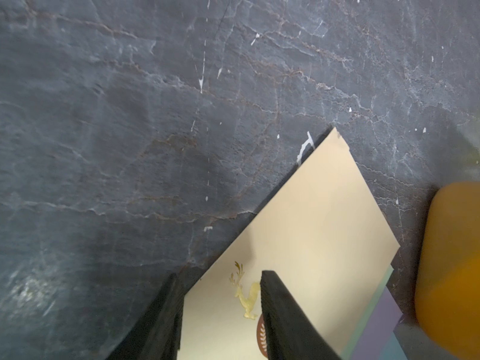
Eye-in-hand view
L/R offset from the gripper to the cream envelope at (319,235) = 66 mm right.
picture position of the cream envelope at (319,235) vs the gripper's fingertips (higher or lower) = Higher.
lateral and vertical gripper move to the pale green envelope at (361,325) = 107 mm right, 80 mm down.
